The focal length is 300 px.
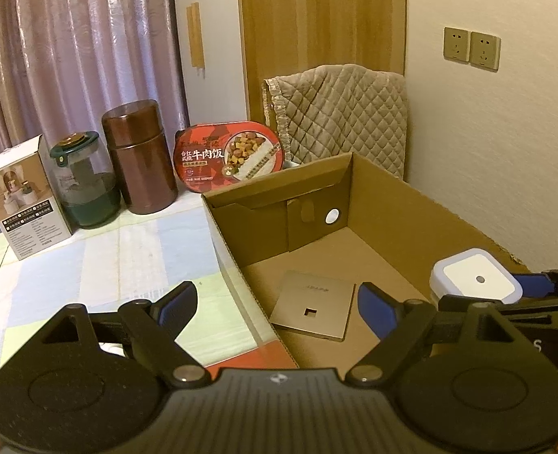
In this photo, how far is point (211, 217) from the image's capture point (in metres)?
0.294

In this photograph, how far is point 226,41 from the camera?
24.38 inches

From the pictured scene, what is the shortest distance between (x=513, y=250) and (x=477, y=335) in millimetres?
806

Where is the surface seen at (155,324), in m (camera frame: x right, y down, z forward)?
(-0.037, 0.029, 0.083)

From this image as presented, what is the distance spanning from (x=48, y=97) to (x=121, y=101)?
0.360 metres

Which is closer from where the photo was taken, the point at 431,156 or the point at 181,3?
the point at 431,156

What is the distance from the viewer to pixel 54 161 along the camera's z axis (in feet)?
1.348

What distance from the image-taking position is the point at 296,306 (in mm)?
347

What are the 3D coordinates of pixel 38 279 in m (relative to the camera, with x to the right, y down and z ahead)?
(-0.404, 0.093, 0.391)

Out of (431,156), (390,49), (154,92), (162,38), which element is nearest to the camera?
(390,49)

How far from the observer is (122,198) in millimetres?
567

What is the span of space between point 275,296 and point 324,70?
1.680 ft

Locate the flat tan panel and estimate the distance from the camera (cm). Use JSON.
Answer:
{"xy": [313, 306], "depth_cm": 34.6}

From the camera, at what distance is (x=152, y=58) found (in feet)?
3.722

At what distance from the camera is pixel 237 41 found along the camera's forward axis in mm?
566

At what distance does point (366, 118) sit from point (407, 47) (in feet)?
0.971

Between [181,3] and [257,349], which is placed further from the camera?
[181,3]

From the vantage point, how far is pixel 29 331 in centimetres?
31.0
